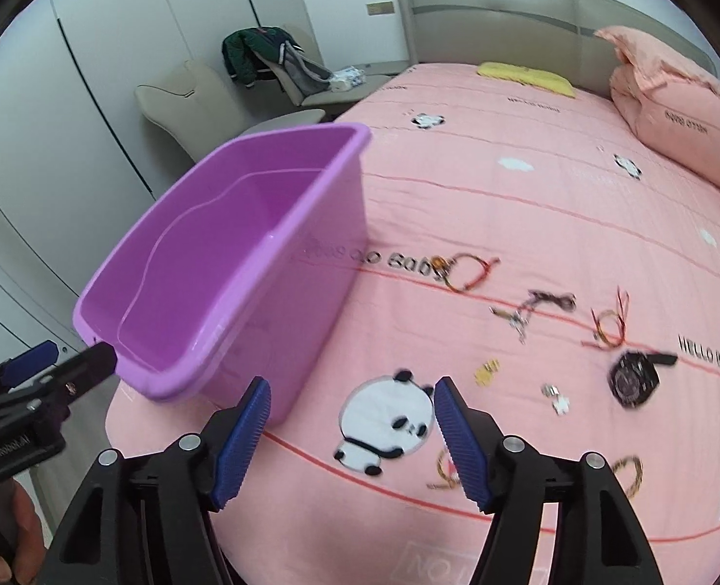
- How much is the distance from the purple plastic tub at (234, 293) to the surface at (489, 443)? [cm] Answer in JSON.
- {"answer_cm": 16.2}
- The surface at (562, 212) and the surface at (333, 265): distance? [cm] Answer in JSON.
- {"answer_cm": 42.5}
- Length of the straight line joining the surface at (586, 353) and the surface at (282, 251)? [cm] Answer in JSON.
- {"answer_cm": 35.1}
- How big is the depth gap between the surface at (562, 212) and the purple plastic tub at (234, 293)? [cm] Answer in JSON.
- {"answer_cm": 25.9}
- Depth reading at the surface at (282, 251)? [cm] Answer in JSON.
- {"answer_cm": 20.2}
